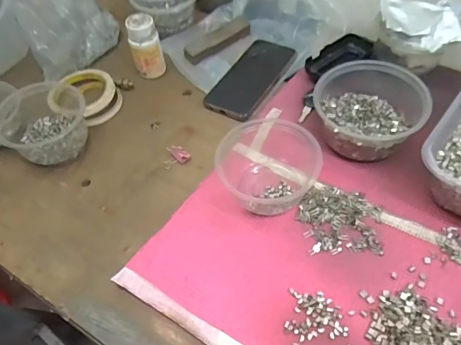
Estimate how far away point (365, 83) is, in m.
0.483
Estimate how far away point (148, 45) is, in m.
0.590
